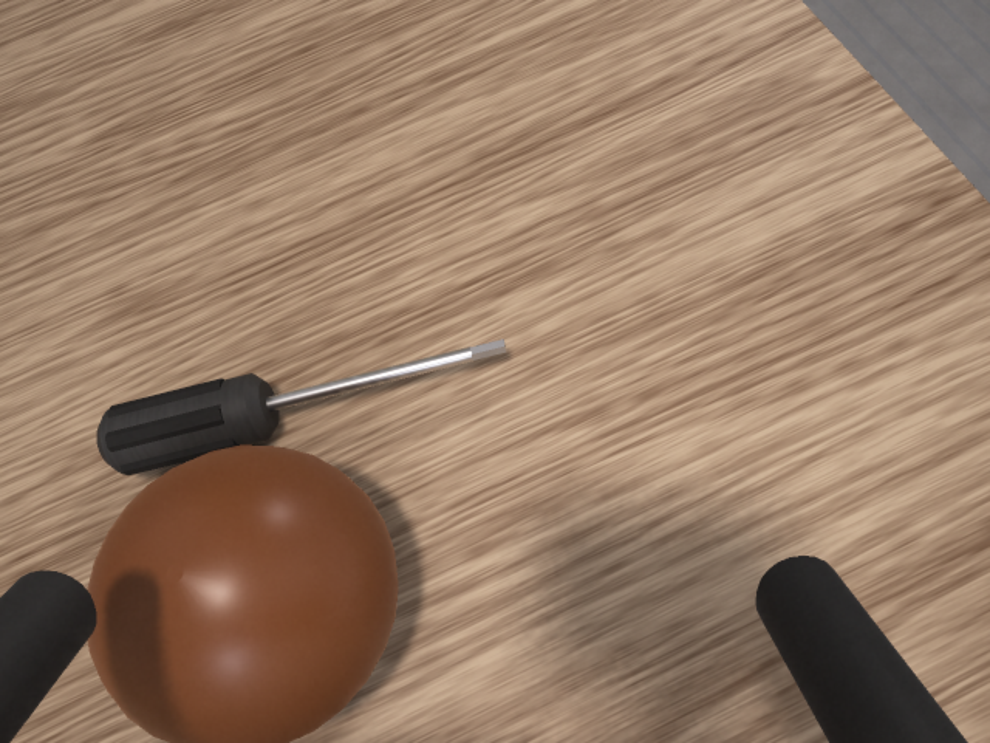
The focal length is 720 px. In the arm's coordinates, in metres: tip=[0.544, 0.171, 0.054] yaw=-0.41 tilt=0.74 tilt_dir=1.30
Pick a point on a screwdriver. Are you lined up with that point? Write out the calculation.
Screwdriver: at (232, 412)
Going straight down, the gripper lands at: (492, 626)
Offset right in the image ≈ -0.069 m
Offset up in the image ≈ 0.056 m
Image right, in the arm's axes = (cos(yaw), sin(yaw)) = (cos(-0.41), sin(-0.41)) = (0.917, -0.399)
Image up, in the arm's axes = (-sin(yaw), cos(yaw)) = (0.399, 0.917)
Move = offset right × image right + offset up × image up = -0.069 × (0.917, -0.399) + 0.056 × (0.399, 0.917) = (-0.041, 0.079) m
Goal = tip + move = (0.544, 0.171) + (-0.041, 0.079) = (0.503, 0.250) m
Length of the move = √((-0.041)² + 0.079²) = 0.089 m
Lined up (within 0.02 m)? 0.089 ≥ 0.02, so no
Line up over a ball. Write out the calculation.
Ball: at (242, 598)
Going straight down, the gripper lands at: (492, 626)
Offset right in the image ≈ -0.039 m
Offset up in the image ≈ 0.003 m
Image right, in the arm's axes = (cos(yaw), sin(yaw)) = (cos(-0.41), sin(-0.41)) = (0.917, -0.399)
Image up, in the arm's axes = (-sin(yaw), cos(yaw)) = (0.399, 0.917)
Move = offset right × image right + offset up × image up = -0.039 × (0.917, -0.399) + 0.003 × (0.399, 0.917) = (-0.035, 0.018) m
Goal = tip + move = (0.544, 0.171) + (-0.035, 0.018) = (0.509, 0.189) m
Length of the move = √((-0.035)² + 0.018²) = 0.039 m
Lined up to begin with (within 0.02 m)? 0.039 ≥ 0.02, so no
